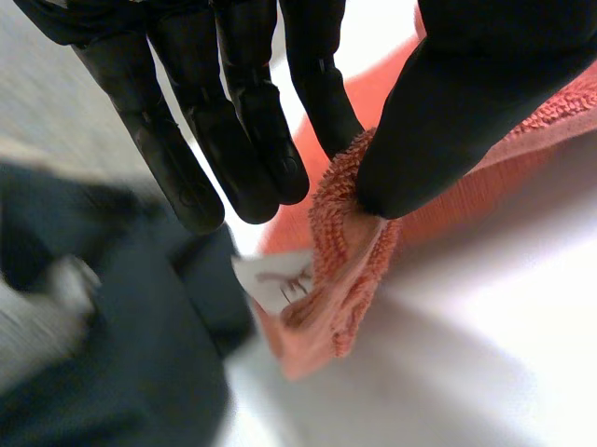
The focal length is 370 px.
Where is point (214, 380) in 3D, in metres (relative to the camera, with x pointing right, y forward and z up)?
(-0.046, 0.197, -0.083)

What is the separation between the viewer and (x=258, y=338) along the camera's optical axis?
21.7cm

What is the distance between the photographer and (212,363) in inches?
7.85

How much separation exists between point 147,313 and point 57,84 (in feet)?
1.76

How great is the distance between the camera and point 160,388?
171 millimetres

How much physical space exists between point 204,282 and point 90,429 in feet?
0.31

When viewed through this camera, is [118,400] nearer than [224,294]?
Yes

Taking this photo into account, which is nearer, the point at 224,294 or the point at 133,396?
the point at 133,396

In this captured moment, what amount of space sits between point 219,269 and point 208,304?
2.9 centimetres

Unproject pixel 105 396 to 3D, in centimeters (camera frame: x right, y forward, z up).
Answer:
(-8.5, 16.0, -7.5)

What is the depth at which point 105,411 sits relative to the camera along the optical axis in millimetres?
158

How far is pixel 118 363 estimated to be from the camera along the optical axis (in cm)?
16.5

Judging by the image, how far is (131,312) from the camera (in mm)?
177

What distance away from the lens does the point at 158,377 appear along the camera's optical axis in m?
0.17

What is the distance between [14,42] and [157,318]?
0.56 meters

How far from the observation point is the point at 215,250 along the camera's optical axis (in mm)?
248

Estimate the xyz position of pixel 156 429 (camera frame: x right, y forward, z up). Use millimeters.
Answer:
(-65, 166, -93)

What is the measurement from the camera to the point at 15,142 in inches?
21.06

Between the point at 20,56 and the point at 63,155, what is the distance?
145 millimetres

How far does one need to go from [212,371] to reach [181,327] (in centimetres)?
3.1
